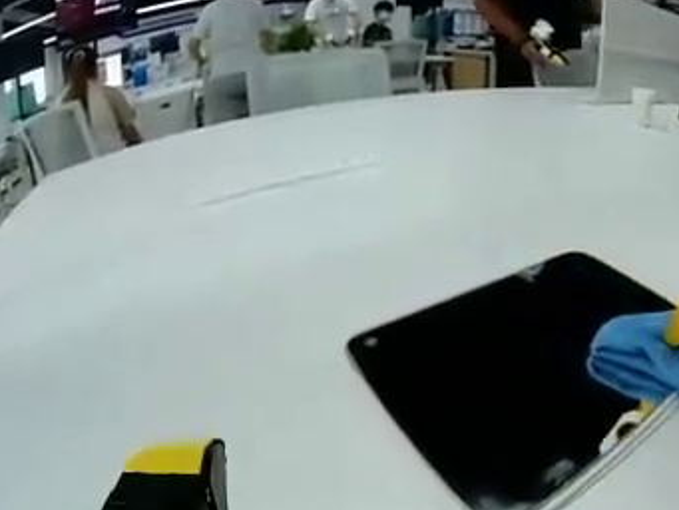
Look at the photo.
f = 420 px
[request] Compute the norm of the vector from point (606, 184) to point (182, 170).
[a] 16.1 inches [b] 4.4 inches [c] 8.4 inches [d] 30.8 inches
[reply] d
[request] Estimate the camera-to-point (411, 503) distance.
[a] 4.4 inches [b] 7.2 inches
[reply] b
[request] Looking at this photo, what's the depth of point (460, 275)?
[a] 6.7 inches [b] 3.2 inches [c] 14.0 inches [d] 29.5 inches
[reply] c
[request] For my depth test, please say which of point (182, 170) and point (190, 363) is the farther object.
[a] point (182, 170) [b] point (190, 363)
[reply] a
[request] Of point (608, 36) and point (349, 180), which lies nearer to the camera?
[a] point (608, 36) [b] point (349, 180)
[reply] b
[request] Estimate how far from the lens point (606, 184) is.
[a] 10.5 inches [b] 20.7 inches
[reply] b
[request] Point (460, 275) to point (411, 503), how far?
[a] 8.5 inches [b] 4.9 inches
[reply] a
